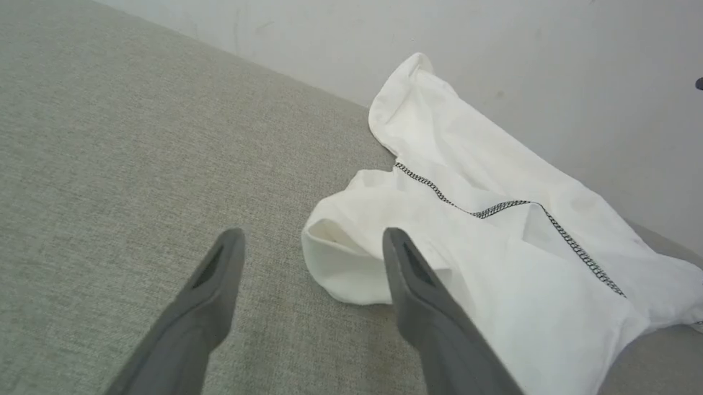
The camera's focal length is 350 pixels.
the spot at column 349, row 47 distance from lens (m) ... 0.493
the spot at column 291, row 313 distance from lens (m) ... 0.161
deeper of the spot at column 417, row 285 and the spot at column 174, row 15 ... spot at column 174, row 15
distance camera to the spot at column 151, row 11 (m) ... 0.468
the spot at column 156, row 161 depth value (m) ... 0.191
depth at the spot at column 295, row 295 (m) ... 0.168
real distance the spot at column 156, row 161 to the spot at column 174, row 15 (m) ... 0.393
